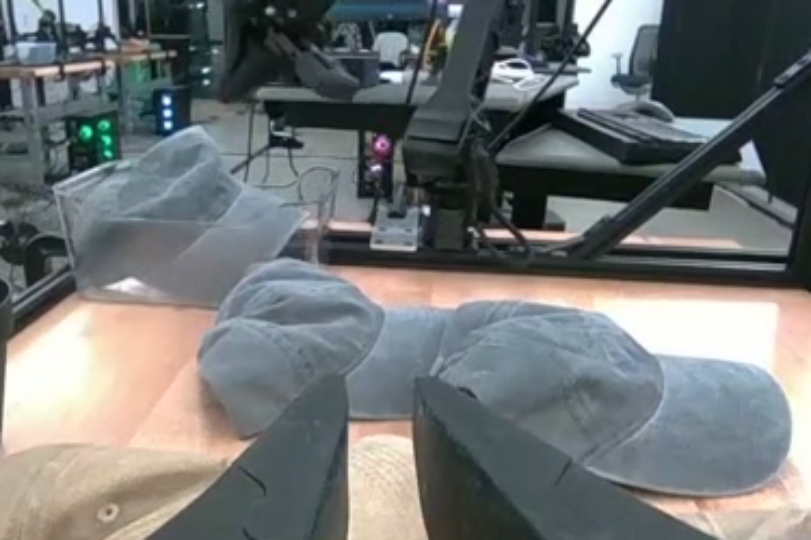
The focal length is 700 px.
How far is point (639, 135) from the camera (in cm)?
99.2
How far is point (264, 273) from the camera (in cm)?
52.7
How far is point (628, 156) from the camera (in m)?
0.966
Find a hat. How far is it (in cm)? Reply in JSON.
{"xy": [174, 225], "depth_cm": 60.6}
